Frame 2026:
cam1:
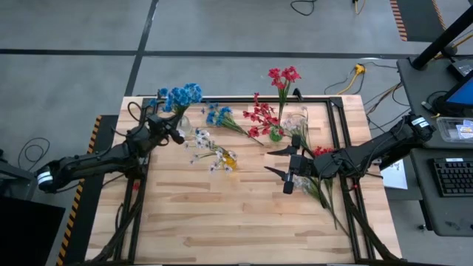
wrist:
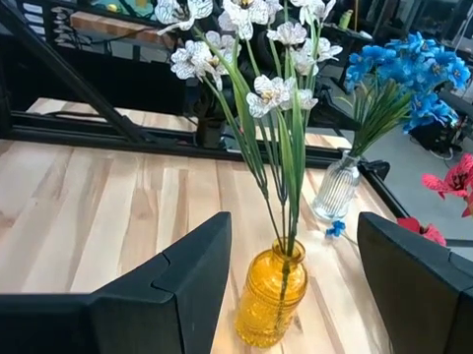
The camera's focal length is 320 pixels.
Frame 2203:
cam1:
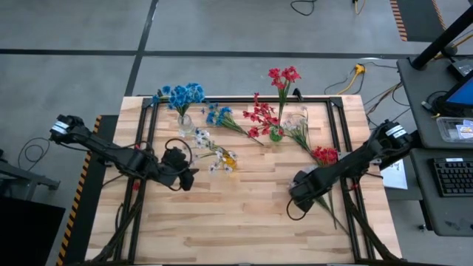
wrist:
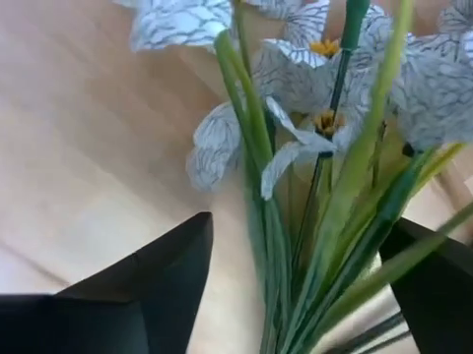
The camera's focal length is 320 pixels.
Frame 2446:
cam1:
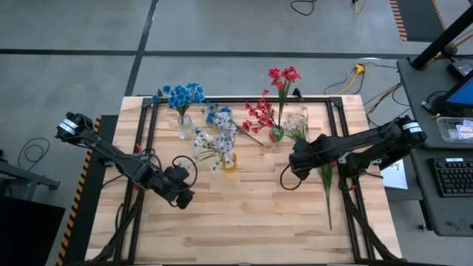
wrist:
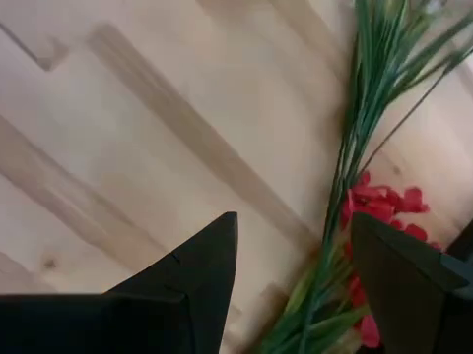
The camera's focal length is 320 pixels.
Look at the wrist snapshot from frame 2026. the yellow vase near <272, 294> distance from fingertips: 9 inches.
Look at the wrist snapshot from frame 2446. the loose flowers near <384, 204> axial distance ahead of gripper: 4 inches.
